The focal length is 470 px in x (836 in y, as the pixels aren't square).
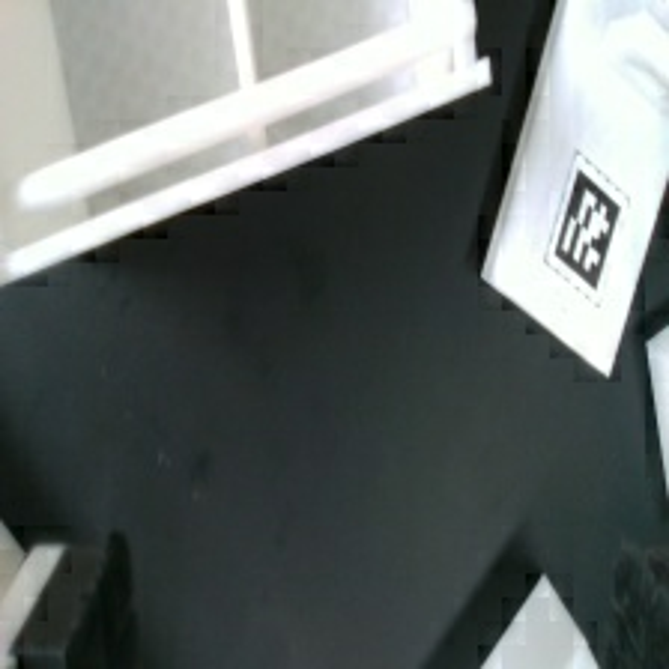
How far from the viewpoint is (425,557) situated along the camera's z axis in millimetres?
201

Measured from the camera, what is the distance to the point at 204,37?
16.9cm

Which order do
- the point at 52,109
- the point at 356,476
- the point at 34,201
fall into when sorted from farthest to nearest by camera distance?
the point at 356,476
the point at 52,109
the point at 34,201

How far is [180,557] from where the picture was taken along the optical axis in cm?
19.0

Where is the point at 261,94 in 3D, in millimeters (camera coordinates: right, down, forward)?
(-20, -35, 124)

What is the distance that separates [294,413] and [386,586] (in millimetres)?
58

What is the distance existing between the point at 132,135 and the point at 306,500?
0.346 feet

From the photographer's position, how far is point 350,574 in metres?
0.197

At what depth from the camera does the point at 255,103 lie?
12.4 cm

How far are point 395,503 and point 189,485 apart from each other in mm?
83

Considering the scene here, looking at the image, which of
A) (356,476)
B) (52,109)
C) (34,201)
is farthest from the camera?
(356,476)

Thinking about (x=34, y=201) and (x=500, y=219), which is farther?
(x=500, y=219)

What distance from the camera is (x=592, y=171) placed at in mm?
180

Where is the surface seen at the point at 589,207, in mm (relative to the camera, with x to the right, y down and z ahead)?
(96, -26, 181)

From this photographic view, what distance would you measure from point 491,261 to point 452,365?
0.028 meters

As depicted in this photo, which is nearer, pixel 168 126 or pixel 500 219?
pixel 168 126

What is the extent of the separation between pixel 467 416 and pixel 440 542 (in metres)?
0.032

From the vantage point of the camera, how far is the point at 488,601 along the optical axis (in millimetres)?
207

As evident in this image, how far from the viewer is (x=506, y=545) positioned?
8.08 inches

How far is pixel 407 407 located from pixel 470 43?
0.090m

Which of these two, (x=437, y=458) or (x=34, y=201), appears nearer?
(x=34, y=201)

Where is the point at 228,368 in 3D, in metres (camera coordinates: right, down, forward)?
(-0.043, 0.009, 0.184)

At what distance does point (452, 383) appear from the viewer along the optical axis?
195 mm
